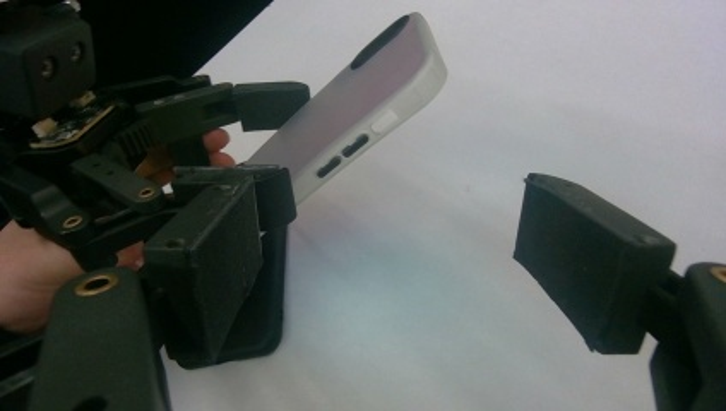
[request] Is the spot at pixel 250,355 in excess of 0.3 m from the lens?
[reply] no
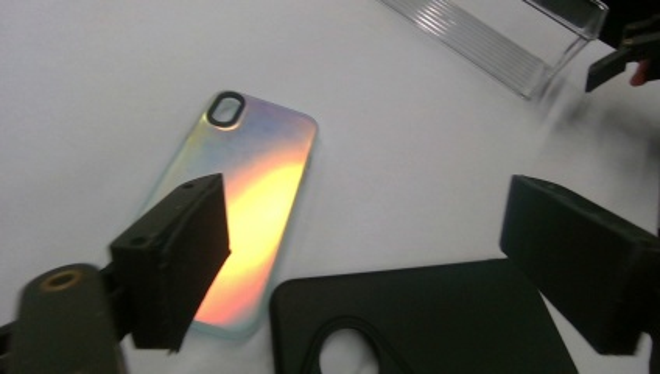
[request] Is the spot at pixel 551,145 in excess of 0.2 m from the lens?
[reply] yes
